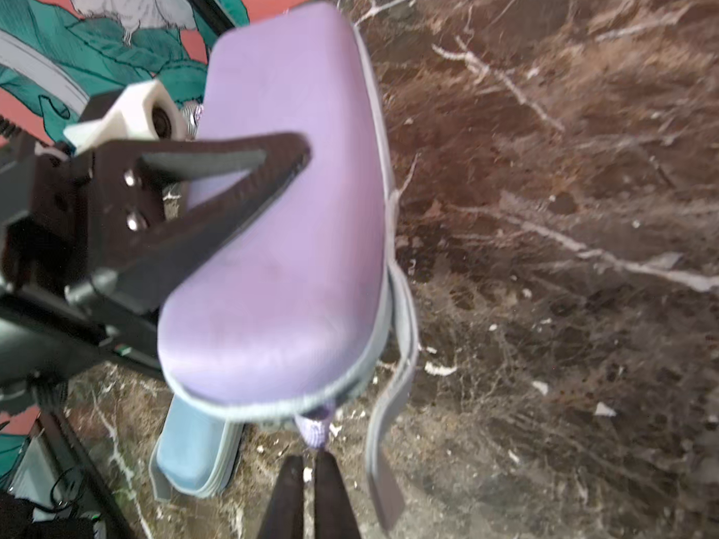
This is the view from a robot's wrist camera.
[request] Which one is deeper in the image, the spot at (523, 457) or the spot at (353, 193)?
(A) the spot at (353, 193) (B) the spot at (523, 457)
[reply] (B)
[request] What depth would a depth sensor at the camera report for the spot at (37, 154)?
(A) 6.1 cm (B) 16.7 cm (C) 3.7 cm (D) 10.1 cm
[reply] (D)
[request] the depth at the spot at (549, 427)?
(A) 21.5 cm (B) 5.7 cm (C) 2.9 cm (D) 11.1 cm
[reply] (A)
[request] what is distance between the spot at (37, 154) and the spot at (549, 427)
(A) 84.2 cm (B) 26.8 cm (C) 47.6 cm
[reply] (B)
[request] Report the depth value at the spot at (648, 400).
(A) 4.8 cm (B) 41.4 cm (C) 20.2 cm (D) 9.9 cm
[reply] (C)
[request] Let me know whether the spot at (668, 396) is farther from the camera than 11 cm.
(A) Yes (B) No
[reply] (A)
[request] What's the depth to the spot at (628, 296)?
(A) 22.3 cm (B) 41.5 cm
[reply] (A)
